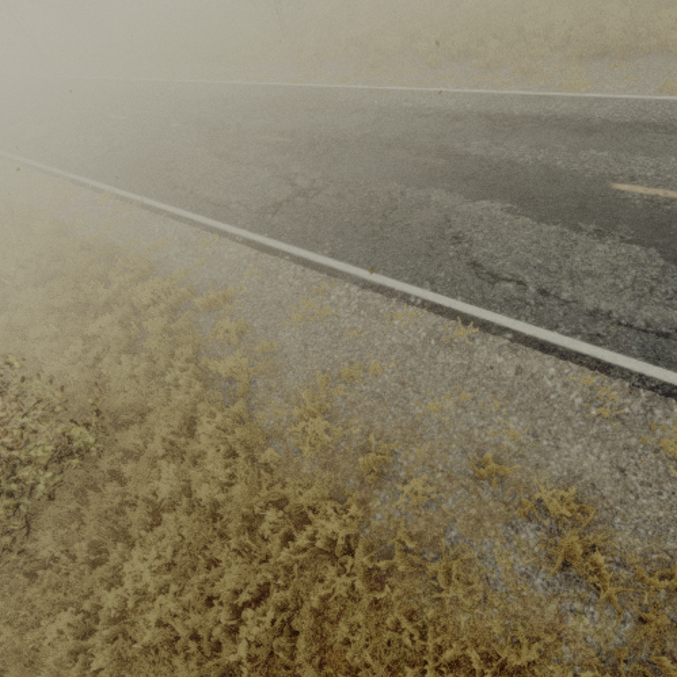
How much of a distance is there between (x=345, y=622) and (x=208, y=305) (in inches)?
249

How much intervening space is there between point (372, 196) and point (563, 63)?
24.3 feet

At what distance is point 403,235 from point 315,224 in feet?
7.16

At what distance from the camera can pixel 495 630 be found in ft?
14.7

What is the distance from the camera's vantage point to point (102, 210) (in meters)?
13.8

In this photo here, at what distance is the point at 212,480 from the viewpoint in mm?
6369

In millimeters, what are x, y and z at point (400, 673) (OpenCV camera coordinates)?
(658, 3489, 4469)

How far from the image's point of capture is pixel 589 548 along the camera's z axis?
15.2 feet

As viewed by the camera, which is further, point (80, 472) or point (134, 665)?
point (80, 472)

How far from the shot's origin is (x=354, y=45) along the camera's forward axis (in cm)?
1639

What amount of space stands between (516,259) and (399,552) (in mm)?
5057

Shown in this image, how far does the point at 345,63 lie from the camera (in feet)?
54.3

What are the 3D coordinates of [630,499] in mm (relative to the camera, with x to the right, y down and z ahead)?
(3332, 1840, 4802)

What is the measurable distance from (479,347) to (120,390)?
6.40 meters

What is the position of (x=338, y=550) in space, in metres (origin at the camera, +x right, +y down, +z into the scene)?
(0.01, 2.58, 5.27)

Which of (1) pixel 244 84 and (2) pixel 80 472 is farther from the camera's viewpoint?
(1) pixel 244 84

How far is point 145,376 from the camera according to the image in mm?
8377

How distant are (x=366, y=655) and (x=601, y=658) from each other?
2306mm

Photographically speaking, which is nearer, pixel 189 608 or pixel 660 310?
pixel 189 608

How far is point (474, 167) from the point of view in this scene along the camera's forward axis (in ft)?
30.6

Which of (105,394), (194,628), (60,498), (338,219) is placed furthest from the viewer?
(338,219)

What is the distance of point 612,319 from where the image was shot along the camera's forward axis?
6.11 metres

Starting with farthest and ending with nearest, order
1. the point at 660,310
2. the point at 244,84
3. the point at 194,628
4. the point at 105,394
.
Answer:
1. the point at 244,84
2. the point at 105,394
3. the point at 660,310
4. the point at 194,628
